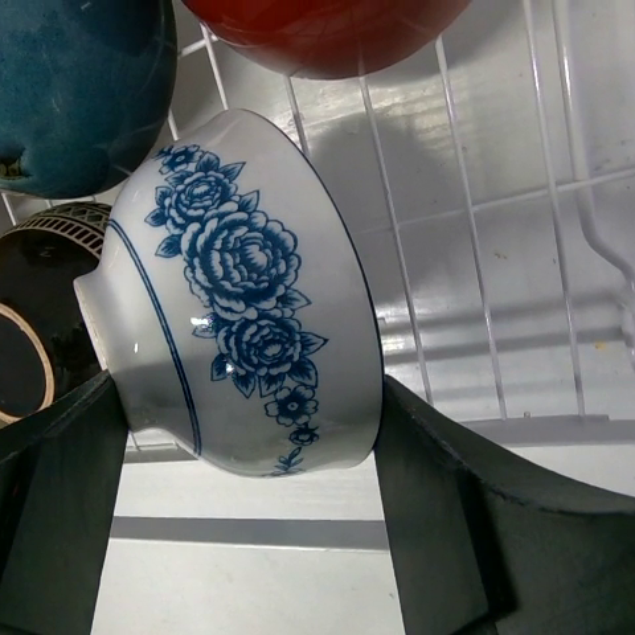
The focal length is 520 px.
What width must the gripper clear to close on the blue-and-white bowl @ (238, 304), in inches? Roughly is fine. 3in
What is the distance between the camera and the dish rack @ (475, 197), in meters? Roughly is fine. 0.22m
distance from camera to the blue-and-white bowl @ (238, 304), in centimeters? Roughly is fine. 12cm
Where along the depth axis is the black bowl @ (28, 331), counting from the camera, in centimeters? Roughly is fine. 19cm
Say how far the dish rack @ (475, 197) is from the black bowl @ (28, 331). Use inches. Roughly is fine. 7in
